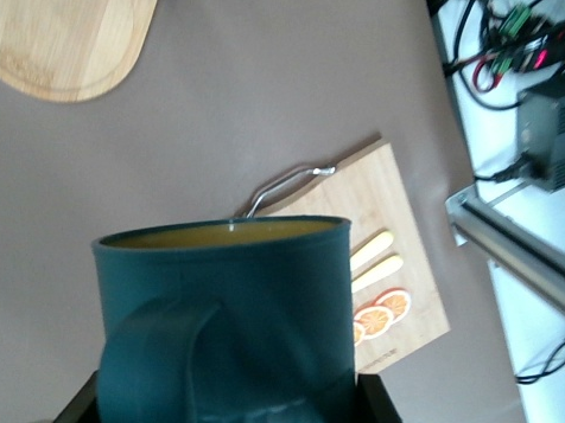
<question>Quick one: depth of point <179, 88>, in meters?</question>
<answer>about 0.415 meters</answer>
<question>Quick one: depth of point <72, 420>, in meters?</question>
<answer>about 0.116 meters</answer>
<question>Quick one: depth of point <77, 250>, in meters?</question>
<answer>about 0.452 meters</answer>
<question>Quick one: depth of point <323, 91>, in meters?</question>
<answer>about 0.461 meters</answer>
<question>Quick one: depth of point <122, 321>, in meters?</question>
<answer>about 0.098 meters</answer>
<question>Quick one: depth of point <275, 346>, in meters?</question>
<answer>about 0.104 meters</answer>
